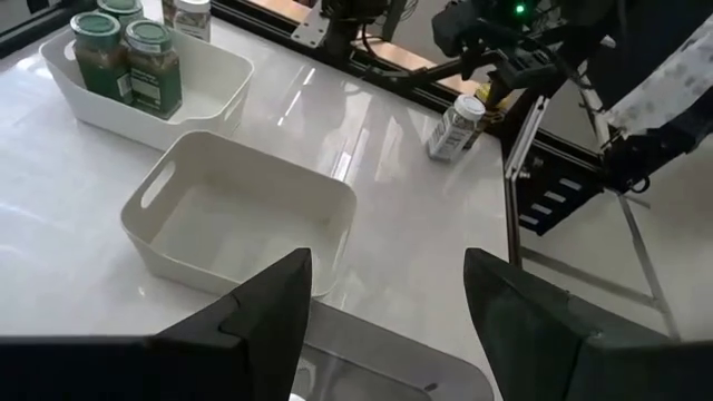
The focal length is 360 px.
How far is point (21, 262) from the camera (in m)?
0.324
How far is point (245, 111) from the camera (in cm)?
52.9
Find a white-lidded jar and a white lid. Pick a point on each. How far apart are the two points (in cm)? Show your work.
White-lidded jar: at (453, 129), depth ~ 54.8 cm
White lid: at (469, 106), depth ~ 53.3 cm
Gap across the image ~ 3.7 cm
Depth gap = 54.8 - 53.3 = 1.5 cm
Straight-line distance = sqrt(gap across the image**2 + depth gap**2) = sqrt(3.7**2 + 1.5**2) = 4.0 cm
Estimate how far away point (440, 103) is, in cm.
68.3
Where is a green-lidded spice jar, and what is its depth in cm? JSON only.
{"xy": [152, 51], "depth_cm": 38.9}
